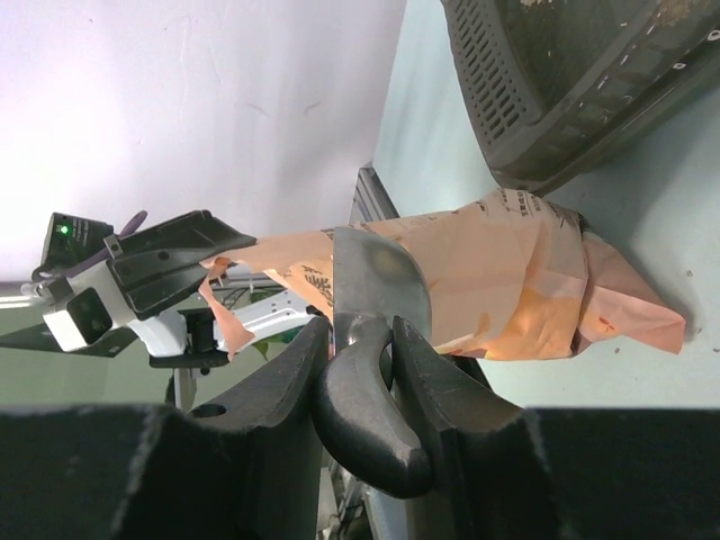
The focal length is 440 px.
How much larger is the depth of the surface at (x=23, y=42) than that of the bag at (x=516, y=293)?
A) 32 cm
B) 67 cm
A
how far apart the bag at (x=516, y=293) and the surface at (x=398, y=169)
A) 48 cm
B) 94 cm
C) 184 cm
A
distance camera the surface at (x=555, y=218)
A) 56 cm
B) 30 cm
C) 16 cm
B
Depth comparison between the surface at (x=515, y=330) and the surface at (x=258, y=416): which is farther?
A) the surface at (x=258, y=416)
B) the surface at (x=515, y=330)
B
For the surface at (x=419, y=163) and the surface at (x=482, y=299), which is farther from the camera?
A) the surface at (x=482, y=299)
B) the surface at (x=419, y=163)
B
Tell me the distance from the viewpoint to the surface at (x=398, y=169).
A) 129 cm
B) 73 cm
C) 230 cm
B
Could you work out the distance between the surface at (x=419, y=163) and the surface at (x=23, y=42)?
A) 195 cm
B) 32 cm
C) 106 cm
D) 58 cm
D
